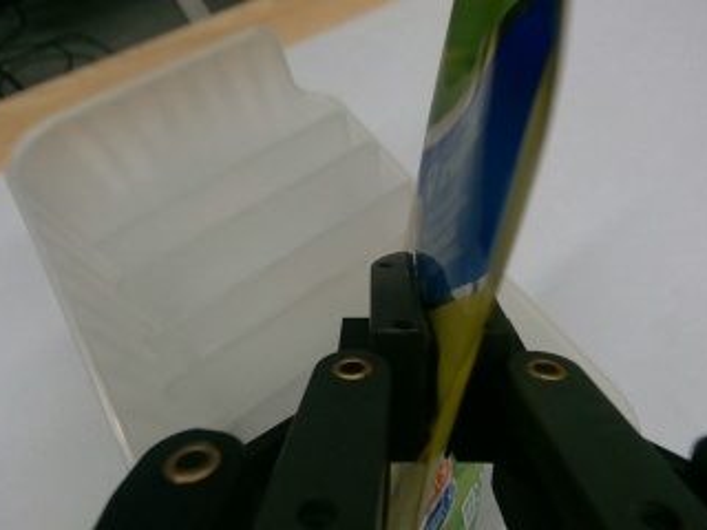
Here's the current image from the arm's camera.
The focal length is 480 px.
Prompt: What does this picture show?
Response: A black gripper is holding a thin, colourful packet upright, with a translucent plastic bin on a white surface behind it.

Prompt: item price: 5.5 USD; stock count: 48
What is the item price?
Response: 5.5 USD

Prompt: I need the actual distance from the spot at column 191, row 93 to the spot at column 34, row 157, not the on-screen one. Report lengths in metres.
Response: 0.068 m.

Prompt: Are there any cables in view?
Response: Yes, at the top left.

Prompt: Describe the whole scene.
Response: A black gripper with brass-coloured rings at its joints holds a flat packet coloured blue, green and yellow. Behind it, an empty-looking translucent plastic bin with ridges sits on a white surface. A strip of light wood and some dark cables are visible at the top left.

Prompt: How far from the camera would you say the ribbed bin near column 193, row 221 is? Report lengths in metres.
Response: 0.204 m.

